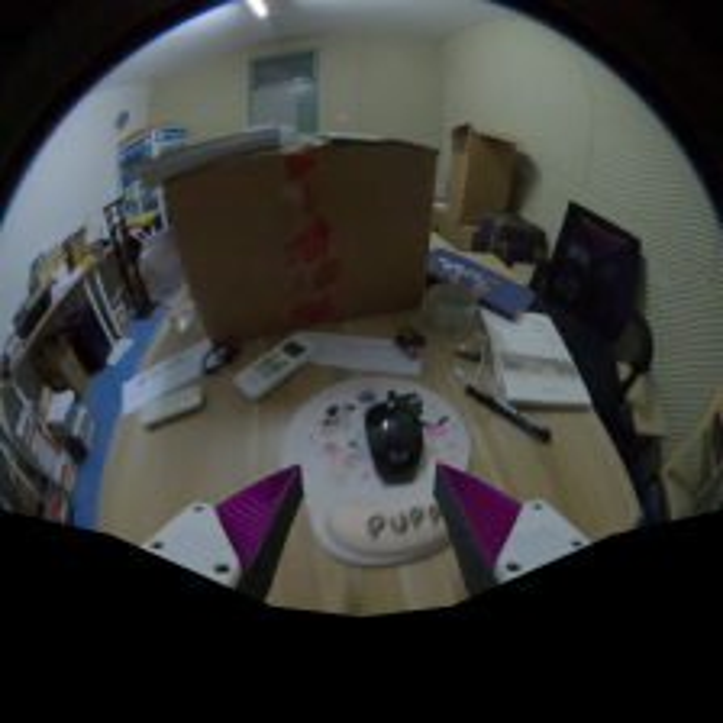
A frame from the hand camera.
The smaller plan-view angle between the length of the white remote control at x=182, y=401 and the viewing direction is 62°.
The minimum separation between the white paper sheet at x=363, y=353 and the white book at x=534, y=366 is 12.0 centimeters.
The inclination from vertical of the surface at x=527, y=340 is 90°.
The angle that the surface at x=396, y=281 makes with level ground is 88°.
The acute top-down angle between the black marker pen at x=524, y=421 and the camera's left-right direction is 45°.
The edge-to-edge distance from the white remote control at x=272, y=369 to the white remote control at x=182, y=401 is 5.0 centimeters.
